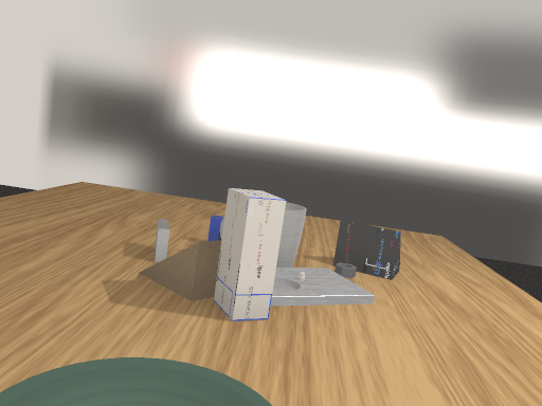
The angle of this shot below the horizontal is 8 deg.
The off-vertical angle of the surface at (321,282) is 90 deg.
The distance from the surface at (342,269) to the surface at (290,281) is 11 cm.
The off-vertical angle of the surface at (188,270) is 0 deg.
